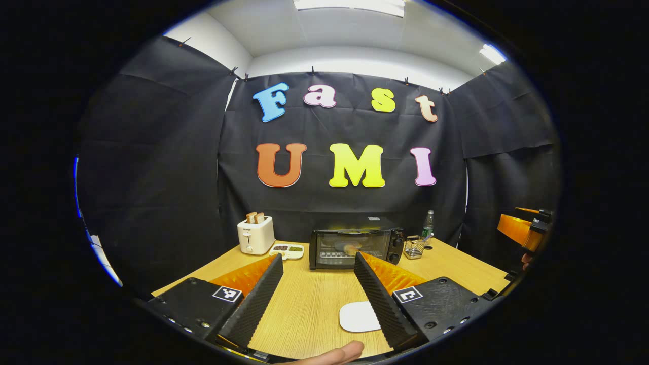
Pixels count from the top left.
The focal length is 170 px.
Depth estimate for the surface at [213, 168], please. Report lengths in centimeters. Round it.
78 cm

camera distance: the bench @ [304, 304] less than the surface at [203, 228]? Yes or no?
yes

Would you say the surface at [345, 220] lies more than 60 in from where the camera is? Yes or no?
no

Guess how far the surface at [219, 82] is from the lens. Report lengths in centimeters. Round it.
70 cm

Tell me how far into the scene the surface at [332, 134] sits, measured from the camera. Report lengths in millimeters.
948 mm

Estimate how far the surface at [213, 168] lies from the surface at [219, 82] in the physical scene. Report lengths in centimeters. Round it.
67 cm

